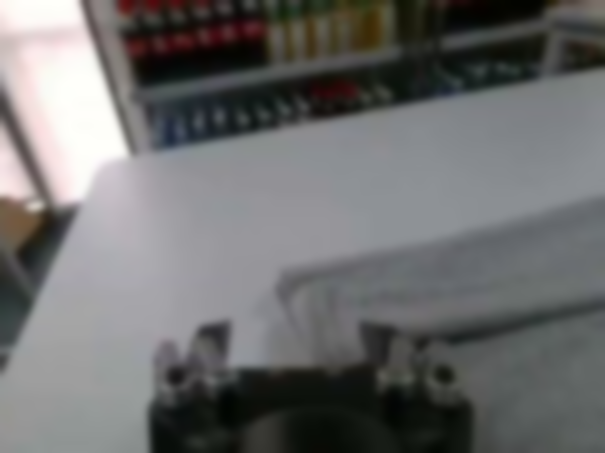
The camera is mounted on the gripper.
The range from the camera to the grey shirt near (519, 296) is 280 mm.
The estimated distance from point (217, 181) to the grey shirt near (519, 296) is 340 mm.
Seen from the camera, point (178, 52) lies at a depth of 1215 mm.
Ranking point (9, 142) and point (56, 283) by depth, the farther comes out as point (9, 142).
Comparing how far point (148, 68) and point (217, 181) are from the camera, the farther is point (148, 68).
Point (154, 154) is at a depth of 583 mm.
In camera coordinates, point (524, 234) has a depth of 342 mm.
